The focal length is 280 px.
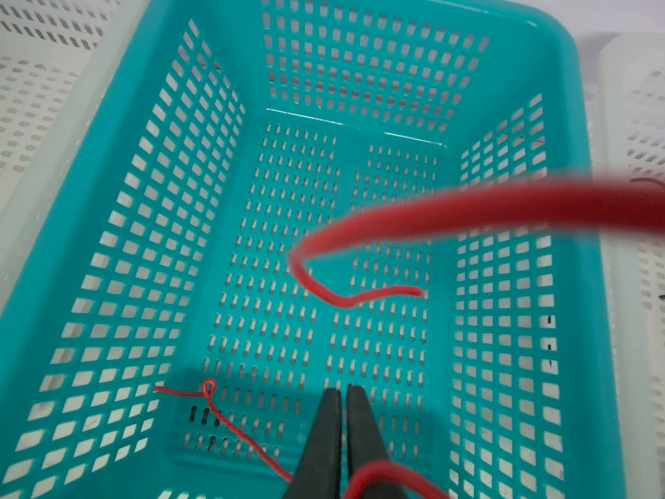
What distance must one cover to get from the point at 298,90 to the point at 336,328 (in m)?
0.194

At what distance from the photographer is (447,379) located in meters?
0.210

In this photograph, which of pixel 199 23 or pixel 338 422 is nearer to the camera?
pixel 338 422

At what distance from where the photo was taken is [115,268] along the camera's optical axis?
0.150 meters

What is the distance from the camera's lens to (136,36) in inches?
6.11

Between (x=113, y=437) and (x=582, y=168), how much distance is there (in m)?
0.297

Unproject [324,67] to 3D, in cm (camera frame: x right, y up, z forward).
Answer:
(-0.6, 14.0, 22.6)

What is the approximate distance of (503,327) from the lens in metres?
0.174

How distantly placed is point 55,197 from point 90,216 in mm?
17

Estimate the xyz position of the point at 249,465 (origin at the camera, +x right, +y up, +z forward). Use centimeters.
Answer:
(-5.6, -13.7, 19.6)

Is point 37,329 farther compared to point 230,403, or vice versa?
point 230,403

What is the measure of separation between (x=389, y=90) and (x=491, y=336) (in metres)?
0.195

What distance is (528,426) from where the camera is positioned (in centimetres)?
14.7

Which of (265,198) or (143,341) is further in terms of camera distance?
(265,198)

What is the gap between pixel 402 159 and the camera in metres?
0.261

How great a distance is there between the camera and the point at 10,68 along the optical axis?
26.1cm

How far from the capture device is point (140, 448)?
0.181 m
